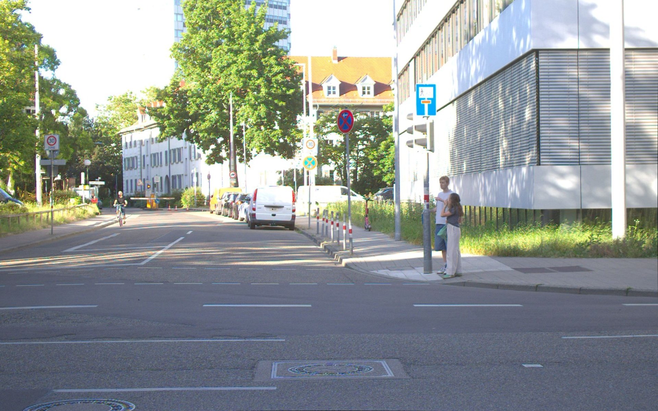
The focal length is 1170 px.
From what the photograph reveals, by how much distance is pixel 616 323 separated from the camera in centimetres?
1393

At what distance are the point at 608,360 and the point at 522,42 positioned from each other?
24651 mm

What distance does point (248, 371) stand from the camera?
10.1 m

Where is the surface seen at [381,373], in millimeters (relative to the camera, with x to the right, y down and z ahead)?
(470, 1461, 10007)

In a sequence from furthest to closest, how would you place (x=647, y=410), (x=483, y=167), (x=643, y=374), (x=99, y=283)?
1. (x=483, y=167)
2. (x=99, y=283)
3. (x=643, y=374)
4. (x=647, y=410)

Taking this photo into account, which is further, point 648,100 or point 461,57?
point 461,57

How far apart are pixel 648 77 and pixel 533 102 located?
336 centimetres

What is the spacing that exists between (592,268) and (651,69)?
1050cm

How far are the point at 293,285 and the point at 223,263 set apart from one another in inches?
238

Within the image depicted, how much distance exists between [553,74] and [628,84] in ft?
13.7

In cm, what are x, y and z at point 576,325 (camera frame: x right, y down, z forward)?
(294, 145, 1380)

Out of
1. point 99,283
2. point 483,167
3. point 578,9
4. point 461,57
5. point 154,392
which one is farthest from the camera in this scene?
point 461,57

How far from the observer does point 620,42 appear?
3133 centimetres

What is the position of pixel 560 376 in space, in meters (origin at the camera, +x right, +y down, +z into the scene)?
(1.91, 1.43, 9.62)

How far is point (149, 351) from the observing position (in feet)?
37.7

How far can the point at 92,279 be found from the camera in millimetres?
21539

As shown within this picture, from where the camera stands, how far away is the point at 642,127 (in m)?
31.5

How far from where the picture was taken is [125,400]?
343 inches

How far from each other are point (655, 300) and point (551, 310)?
2.74m

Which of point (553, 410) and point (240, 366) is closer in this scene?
point (553, 410)

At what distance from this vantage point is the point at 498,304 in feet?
55.3

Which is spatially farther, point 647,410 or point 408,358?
point 408,358

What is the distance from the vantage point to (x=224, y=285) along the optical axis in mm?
20279
